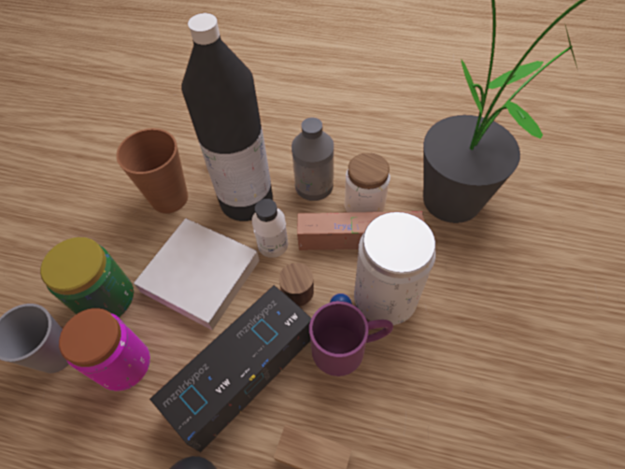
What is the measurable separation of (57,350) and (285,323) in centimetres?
29.1

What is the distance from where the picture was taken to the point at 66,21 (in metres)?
1.042

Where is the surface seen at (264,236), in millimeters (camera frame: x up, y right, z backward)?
(-3, -67, -651)

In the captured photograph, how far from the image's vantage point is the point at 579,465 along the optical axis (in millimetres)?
538

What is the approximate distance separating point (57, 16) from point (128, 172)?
65.4cm

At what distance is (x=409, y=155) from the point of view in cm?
80.0

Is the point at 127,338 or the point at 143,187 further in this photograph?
the point at 143,187

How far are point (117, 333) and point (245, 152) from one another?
10.72 inches

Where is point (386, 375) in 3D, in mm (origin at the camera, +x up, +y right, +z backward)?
(-182, 95, -600)

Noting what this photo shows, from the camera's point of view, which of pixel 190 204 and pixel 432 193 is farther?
pixel 190 204

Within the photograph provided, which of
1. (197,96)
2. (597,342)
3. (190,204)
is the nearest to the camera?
(197,96)

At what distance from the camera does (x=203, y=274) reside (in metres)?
0.654

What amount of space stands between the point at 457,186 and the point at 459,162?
0.035m

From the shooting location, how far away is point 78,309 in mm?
598

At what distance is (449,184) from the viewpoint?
63.2 cm

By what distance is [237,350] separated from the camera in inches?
21.85

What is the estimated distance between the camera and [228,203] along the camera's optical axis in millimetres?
702
